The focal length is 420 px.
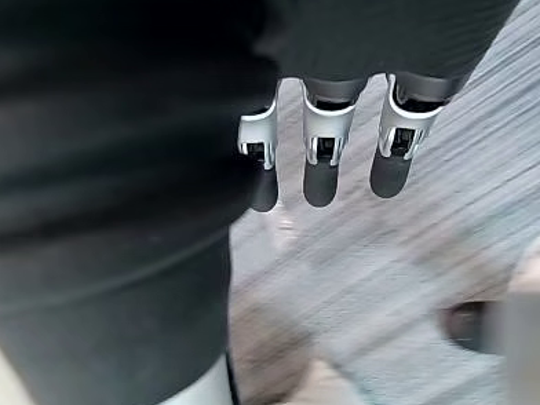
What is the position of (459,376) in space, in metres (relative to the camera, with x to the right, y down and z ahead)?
(0.240, 0.221, 0.503)

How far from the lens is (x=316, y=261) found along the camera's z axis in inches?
24.07

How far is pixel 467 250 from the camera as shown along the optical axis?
529mm

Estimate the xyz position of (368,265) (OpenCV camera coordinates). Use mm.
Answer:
(140, 89, 578)

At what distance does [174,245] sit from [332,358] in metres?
0.570

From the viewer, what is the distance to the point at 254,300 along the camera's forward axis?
0.641 metres

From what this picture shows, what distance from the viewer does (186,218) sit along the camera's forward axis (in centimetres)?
5.6

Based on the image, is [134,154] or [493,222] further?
[493,222]

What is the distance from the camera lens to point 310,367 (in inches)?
22.92

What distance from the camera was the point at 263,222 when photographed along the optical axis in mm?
660

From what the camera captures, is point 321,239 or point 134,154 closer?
point 134,154

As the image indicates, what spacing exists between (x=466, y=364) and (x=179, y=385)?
0.542m

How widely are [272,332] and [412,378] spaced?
0.209m

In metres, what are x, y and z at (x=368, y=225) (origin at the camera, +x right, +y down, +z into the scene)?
(0.141, 0.033, 0.589)

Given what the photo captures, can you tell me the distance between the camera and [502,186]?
1.728 feet

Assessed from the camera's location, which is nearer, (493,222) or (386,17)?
(386,17)

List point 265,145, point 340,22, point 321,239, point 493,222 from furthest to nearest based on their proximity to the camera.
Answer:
point 321,239
point 493,222
point 265,145
point 340,22

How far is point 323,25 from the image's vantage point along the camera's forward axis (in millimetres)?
76

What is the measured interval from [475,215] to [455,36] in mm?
508

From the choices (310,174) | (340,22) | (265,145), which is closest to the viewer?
(340,22)

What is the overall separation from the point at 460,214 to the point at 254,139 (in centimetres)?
47.2

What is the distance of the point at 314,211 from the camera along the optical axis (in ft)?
2.056

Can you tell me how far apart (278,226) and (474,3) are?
57.7 centimetres
